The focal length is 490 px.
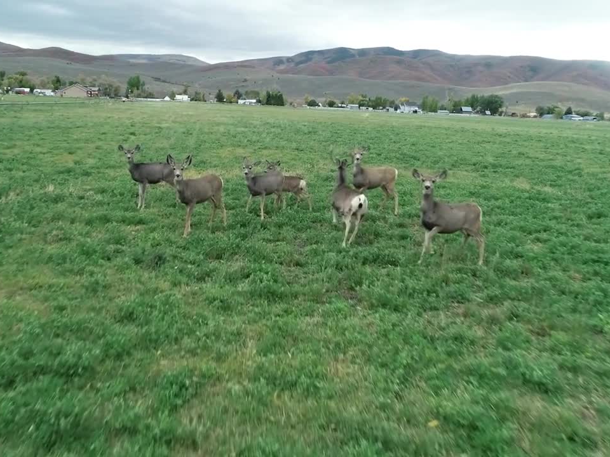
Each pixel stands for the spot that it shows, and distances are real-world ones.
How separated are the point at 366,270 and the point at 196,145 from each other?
19828 mm

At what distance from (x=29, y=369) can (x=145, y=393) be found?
138cm

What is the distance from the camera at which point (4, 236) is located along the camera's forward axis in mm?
9766

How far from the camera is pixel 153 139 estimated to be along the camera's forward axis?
28.4 meters

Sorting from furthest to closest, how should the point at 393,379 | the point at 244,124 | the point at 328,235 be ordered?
the point at 244,124 > the point at 328,235 > the point at 393,379

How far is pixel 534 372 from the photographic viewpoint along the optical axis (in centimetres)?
571

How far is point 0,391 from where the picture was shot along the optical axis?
4802 millimetres

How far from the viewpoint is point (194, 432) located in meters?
4.40

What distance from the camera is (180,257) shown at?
9355 millimetres

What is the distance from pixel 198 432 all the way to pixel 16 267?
5613 millimetres

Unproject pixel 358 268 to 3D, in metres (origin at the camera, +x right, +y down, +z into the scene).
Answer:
(0.97, 0.74, 9.19)

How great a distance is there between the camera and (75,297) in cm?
728

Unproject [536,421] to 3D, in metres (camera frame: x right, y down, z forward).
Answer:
(2.21, 1.85, 4.86)

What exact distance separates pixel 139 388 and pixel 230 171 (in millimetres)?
14906

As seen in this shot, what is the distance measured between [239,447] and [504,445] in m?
2.32

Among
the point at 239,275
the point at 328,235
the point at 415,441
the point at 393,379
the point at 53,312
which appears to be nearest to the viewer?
the point at 415,441

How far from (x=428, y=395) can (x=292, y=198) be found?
10589mm

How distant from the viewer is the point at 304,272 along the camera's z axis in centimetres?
901

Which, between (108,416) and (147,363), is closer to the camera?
(108,416)

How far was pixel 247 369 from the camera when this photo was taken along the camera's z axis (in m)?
5.54

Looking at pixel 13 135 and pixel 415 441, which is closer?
pixel 415 441

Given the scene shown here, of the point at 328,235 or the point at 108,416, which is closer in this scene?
the point at 108,416

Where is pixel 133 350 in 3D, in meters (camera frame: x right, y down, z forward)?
(-2.05, 1.47, 5.81)
